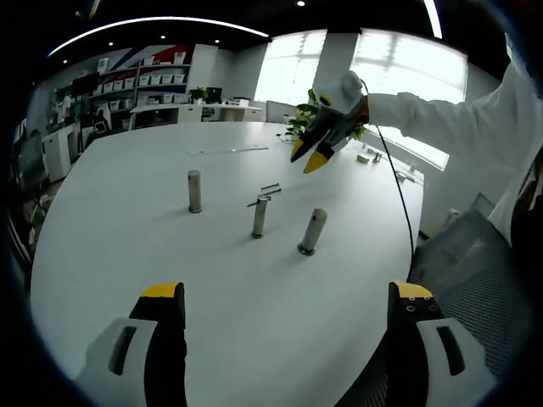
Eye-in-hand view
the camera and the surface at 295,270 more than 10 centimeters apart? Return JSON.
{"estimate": true}

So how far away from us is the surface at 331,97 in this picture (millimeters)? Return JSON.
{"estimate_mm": 241}

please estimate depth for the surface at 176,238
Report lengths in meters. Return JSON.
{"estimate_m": 0.209}

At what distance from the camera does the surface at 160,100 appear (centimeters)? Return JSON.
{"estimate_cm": 332.0}

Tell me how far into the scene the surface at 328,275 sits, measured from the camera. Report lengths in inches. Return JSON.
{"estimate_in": 8.6}

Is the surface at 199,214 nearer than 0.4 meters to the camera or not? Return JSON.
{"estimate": true}

